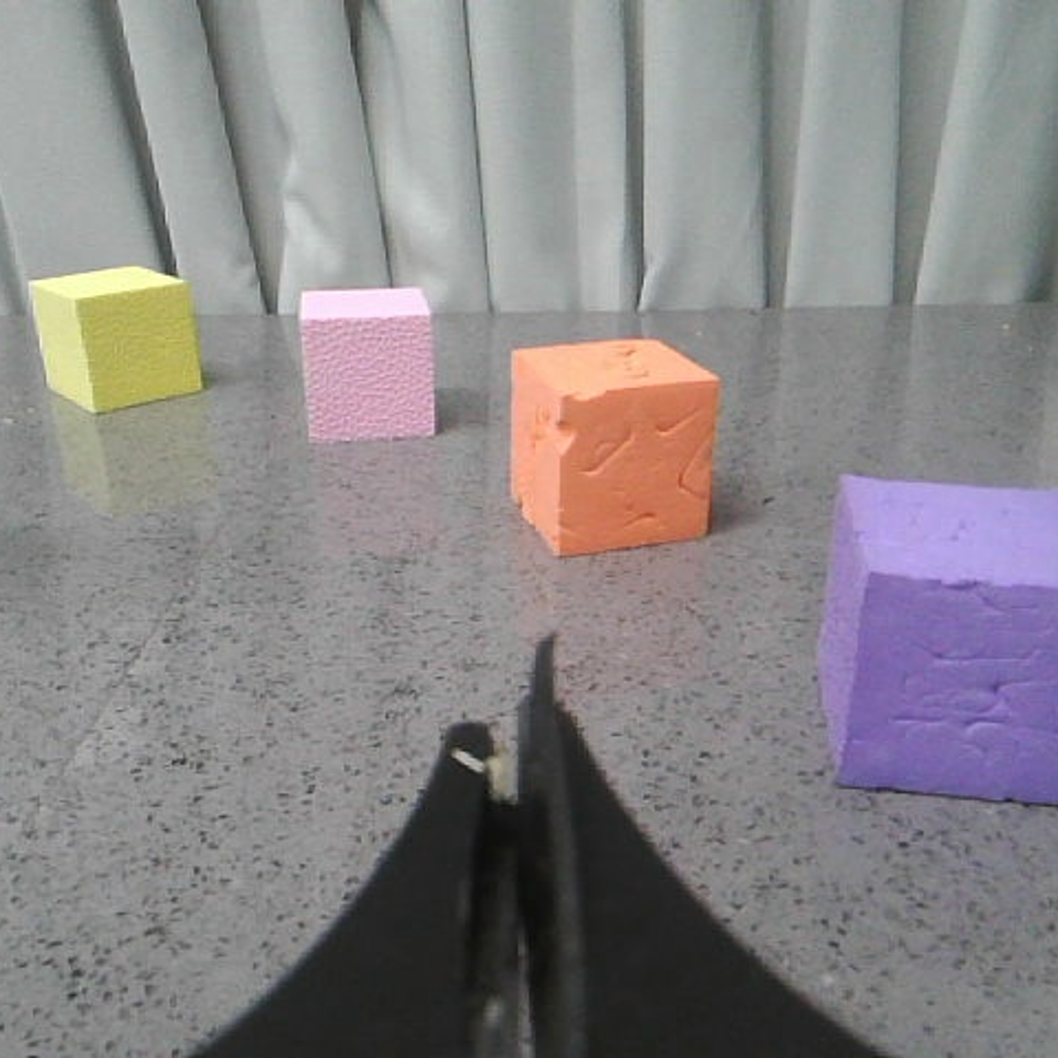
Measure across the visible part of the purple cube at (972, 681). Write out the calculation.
Actual size ≈ 7.9 cm
Endpoints: (962, 796), (990, 488)
Size in pixels = √((990 - 962)² + (796 - 488)²) = 309 px
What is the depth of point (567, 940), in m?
0.074
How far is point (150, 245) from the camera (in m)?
0.751
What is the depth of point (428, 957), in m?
0.072
